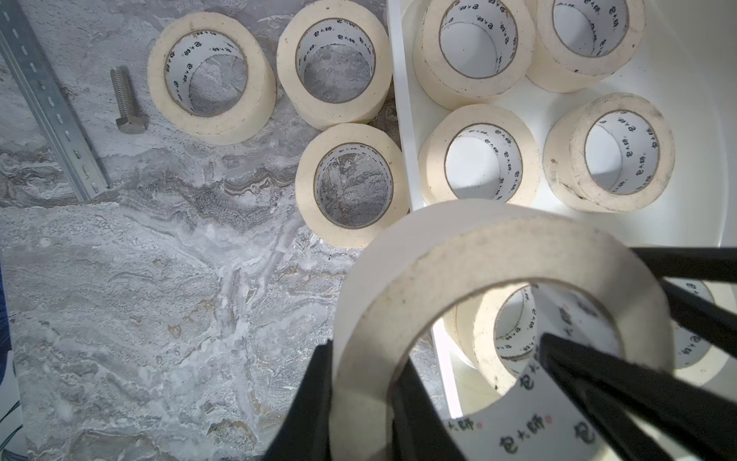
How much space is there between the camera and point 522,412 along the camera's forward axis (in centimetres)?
11.0

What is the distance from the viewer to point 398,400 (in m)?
0.071

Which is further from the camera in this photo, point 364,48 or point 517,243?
point 364,48

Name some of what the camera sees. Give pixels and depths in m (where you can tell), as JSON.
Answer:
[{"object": "slotted metal rail", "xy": [48, 112]}, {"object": "steel bolt", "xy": [125, 100], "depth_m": 0.271}]

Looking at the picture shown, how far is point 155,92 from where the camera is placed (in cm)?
24.9

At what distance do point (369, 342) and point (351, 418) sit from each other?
0.022m

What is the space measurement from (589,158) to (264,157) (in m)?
0.370

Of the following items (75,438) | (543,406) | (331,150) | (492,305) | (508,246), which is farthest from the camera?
(75,438)

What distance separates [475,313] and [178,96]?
34.4 centimetres

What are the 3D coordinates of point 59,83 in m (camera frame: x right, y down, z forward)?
(-0.334, -0.136, 0.282)

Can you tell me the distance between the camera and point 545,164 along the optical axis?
28.9 centimetres

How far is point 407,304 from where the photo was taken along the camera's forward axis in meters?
0.068

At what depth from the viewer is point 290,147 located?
28.8 cm

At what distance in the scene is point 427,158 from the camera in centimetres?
25.3

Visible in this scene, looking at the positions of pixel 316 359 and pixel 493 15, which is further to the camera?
pixel 493 15

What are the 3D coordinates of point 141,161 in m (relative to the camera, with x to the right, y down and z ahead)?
(-0.243, -0.056, 0.283)

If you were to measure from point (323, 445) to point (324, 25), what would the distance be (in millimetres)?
307

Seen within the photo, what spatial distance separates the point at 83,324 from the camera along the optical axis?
0.278 meters
